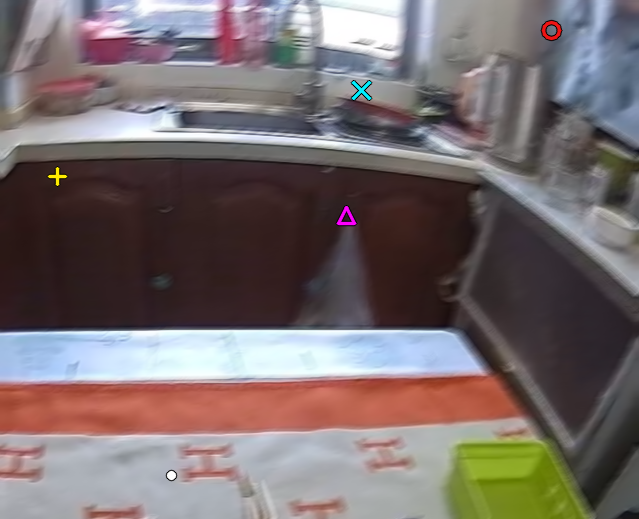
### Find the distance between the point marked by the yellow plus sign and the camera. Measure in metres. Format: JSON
{"answer_m": 1.02}

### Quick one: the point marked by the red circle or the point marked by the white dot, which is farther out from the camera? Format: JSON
{"answer": "point marked by the red circle"}

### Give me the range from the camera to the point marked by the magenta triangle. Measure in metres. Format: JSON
{"answer_m": 1.24}

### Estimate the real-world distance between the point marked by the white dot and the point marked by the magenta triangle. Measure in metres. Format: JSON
{"answer_m": 0.89}

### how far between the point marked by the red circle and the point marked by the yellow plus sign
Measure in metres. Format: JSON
{"answer_m": 1.41}

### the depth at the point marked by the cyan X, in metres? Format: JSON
{"answer_m": 1.68}

